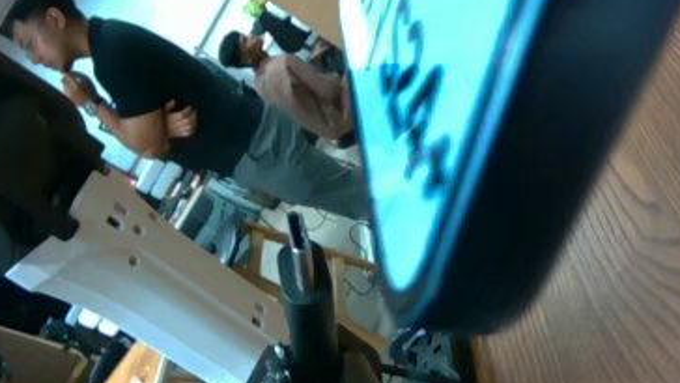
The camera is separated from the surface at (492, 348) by 0.52 m.
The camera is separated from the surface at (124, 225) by 0.32 m.
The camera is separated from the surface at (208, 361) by 0.36 m.
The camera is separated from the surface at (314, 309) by 0.09 m.
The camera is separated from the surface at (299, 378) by 0.08 m.
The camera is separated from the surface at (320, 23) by 0.86 m.
